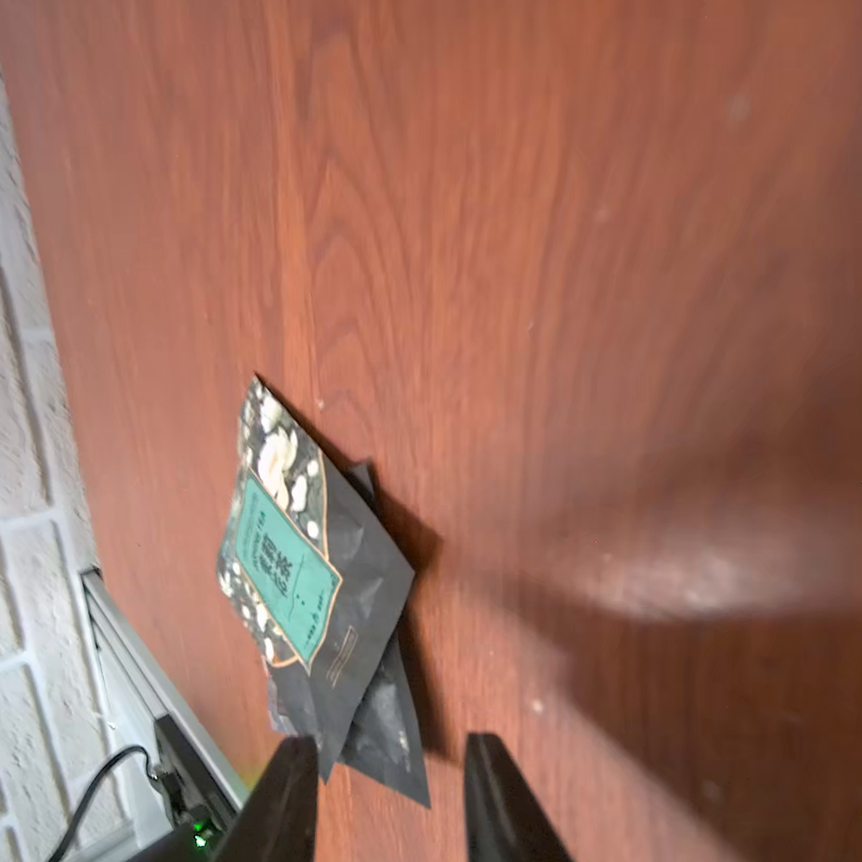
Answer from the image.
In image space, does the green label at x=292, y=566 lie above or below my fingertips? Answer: Above
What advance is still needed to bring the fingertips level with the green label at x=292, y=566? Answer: 2.5 inches
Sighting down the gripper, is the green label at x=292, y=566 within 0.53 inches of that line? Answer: No
